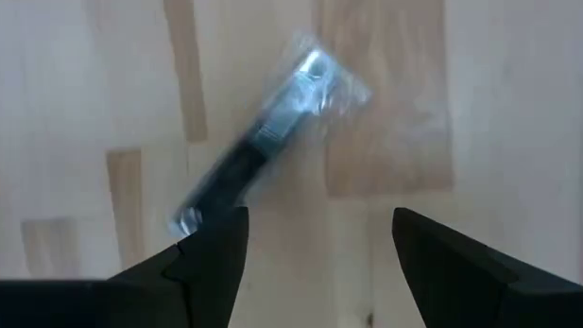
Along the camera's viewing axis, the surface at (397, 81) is 11.5 cm out.
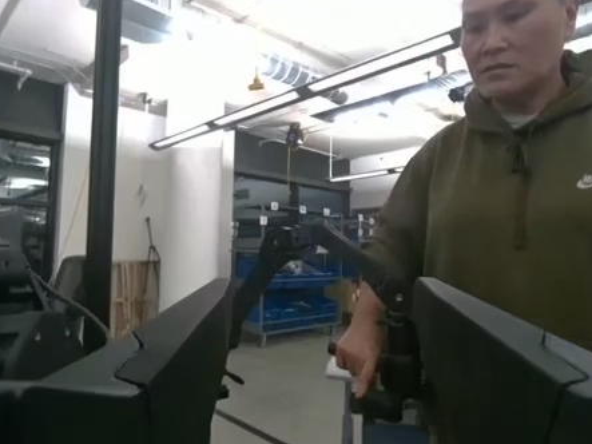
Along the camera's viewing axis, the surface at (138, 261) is 507.3 cm out.
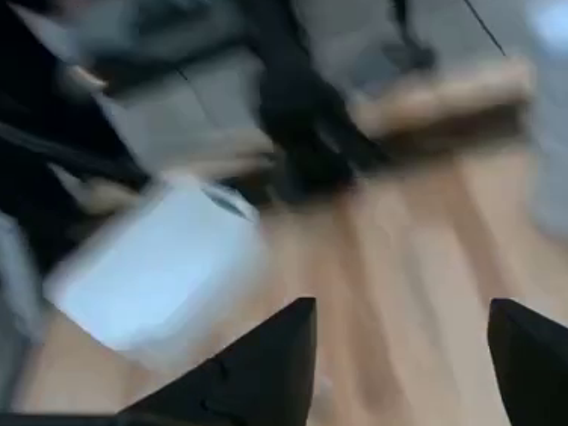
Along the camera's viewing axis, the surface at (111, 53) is 91.8 cm out.
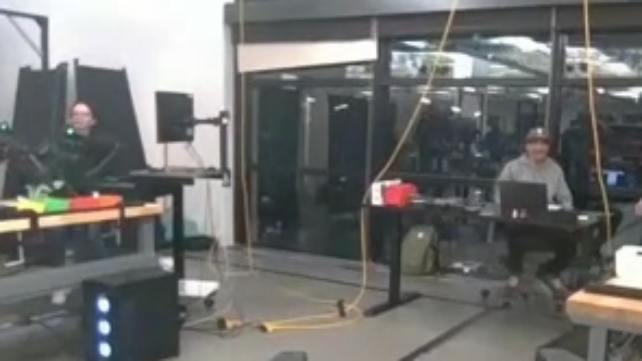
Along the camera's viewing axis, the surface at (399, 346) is 402.9 cm out.
